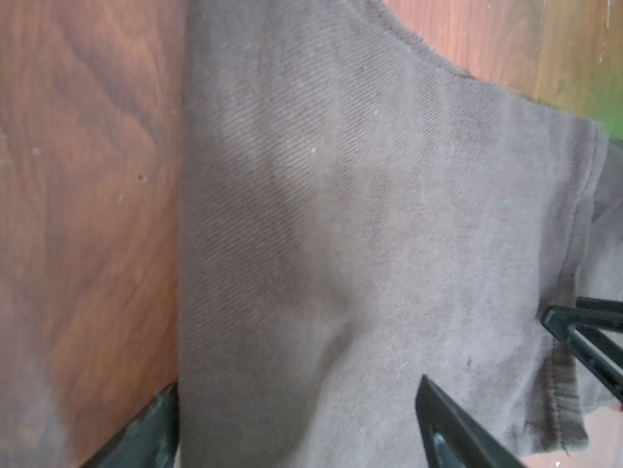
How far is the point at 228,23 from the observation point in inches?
3.33

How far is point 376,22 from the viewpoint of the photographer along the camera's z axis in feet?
0.36

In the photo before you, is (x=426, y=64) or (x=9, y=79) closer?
(x=9, y=79)

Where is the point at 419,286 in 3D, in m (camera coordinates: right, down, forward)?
(0.054, 0.025, 0.132)

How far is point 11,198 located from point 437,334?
6.92 inches

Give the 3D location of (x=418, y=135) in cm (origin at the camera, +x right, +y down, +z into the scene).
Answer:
(5.0, -4.3, 12.6)

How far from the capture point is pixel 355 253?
0.371 ft

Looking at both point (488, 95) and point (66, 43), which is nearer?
point (66, 43)

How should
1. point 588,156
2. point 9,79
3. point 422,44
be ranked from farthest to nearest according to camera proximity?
point 588,156 > point 422,44 > point 9,79

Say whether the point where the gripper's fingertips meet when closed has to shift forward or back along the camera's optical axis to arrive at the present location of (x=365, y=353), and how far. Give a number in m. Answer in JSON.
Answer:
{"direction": "forward", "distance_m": 0.029}

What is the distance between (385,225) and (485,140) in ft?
0.29

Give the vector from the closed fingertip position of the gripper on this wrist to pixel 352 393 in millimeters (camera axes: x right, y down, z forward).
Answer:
(22, 18, 29)

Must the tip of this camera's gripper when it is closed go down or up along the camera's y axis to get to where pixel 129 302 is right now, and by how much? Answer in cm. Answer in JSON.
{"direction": "up", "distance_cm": 3.1}

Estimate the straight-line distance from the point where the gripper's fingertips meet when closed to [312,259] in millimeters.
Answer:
44

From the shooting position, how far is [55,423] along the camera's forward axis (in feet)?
0.25

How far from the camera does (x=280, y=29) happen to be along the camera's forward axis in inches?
3.40

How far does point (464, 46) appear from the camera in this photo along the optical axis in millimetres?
146

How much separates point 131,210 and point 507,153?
0.20 m

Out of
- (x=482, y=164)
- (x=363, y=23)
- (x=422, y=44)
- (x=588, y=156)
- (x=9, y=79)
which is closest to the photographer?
(x=9, y=79)

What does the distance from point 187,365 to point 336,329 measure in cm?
6.0

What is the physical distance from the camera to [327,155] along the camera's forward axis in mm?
98

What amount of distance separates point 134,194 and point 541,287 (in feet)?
0.81

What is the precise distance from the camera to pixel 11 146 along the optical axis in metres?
0.07

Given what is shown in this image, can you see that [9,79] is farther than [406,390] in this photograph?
No

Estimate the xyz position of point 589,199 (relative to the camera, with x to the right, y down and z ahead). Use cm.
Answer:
(21.6, -2.5, 21.1)

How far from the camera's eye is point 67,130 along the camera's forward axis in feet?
0.24

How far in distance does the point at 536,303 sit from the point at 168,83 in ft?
0.80
